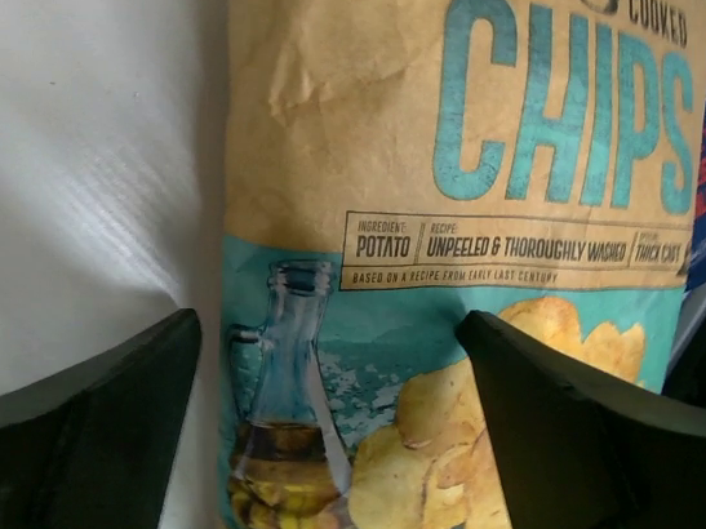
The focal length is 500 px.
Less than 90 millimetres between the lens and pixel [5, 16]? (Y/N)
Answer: N
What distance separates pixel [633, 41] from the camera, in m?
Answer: About 0.158 metres
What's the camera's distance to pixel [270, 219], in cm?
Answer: About 11.7 centimetres
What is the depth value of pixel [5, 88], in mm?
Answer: About 130 millimetres
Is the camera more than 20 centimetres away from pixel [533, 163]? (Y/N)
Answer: N
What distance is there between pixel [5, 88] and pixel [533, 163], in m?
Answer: About 0.145 metres
